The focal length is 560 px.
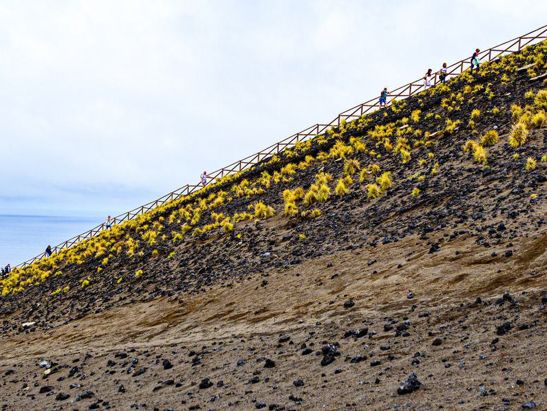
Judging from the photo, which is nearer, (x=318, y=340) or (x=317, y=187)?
(x=318, y=340)

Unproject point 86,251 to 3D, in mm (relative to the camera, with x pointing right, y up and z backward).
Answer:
(-11543, -2842, -34154)

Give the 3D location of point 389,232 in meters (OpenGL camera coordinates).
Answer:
(3.62, -0.85, -17.50)

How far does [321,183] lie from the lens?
25.9 m

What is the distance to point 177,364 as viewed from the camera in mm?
12265

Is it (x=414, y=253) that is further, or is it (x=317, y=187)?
(x=317, y=187)

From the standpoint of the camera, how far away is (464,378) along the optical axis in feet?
26.1

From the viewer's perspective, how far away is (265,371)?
34.2 ft

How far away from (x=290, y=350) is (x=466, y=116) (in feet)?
69.2

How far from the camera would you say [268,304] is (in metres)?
15.2

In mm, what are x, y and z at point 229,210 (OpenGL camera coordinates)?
(-2391, -277, -29793)

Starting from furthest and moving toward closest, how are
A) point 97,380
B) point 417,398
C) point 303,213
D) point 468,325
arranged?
1. point 303,213
2. point 97,380
3. point 468,325
4. point 417,398

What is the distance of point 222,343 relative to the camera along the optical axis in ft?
42.9

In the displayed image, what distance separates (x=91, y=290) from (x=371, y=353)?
17.5 m

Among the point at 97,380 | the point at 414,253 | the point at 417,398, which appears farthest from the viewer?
the point at 414,253

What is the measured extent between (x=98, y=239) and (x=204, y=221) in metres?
11.6

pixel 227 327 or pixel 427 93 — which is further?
pixel 427 93

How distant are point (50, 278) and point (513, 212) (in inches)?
938

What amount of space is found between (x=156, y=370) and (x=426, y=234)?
27.2 feet

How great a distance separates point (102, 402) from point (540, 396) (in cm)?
788

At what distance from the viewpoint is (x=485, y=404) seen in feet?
22.9

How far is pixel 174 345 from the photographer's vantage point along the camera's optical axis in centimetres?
1394

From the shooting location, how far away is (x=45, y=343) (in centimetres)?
1806
